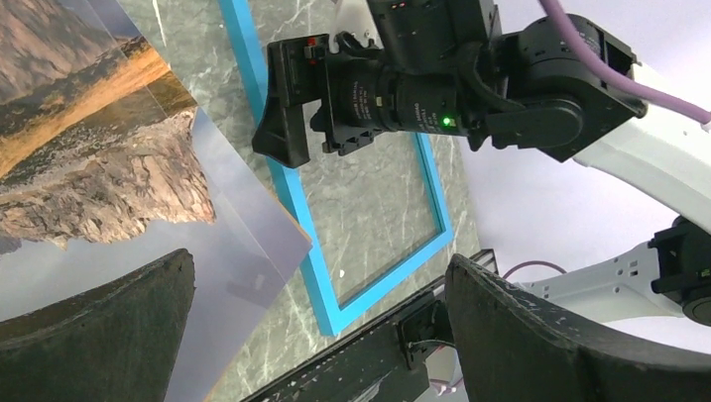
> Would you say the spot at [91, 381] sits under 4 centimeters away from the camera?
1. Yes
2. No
2
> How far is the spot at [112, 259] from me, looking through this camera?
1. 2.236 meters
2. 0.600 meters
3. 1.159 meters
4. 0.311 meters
4
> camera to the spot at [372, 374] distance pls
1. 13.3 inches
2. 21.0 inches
2
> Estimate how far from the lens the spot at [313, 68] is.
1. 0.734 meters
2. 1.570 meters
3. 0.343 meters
3
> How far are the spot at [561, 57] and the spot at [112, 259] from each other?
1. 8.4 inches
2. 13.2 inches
2
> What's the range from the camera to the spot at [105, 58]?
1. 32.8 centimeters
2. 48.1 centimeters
1
